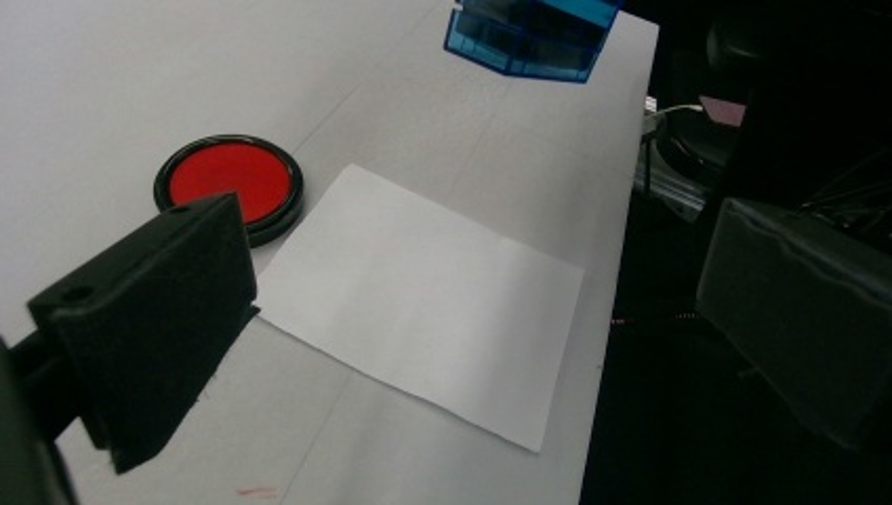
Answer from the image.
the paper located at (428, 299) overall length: 14.7 centimetres
